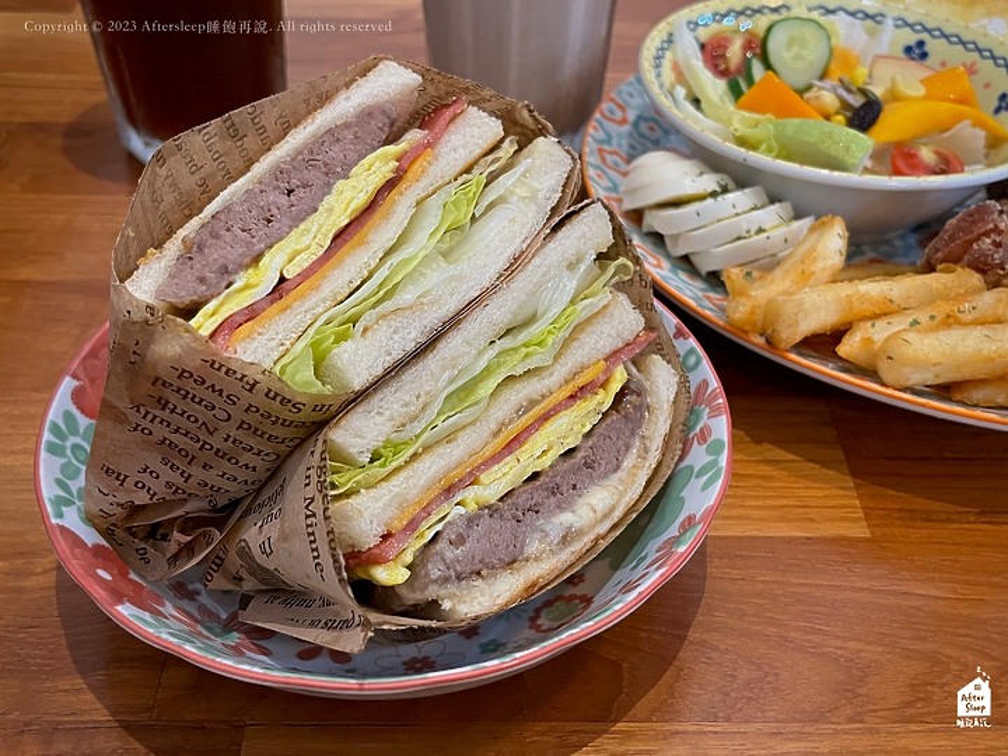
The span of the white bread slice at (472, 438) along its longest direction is 11.2 cm.
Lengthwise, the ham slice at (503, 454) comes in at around 10.8 cm.
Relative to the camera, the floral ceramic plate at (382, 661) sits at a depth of 38.2 cm.
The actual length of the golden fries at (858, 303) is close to 7.8 cm.
